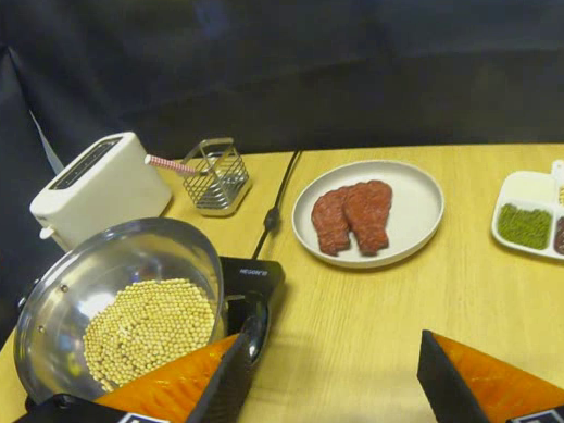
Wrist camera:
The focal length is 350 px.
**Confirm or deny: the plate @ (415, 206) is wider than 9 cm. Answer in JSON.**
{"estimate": true}

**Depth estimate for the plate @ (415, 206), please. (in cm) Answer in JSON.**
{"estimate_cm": 47.3}

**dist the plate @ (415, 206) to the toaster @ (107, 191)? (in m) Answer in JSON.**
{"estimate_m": 0.469}

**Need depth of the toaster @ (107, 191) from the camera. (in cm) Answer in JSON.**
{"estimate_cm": 46.2}

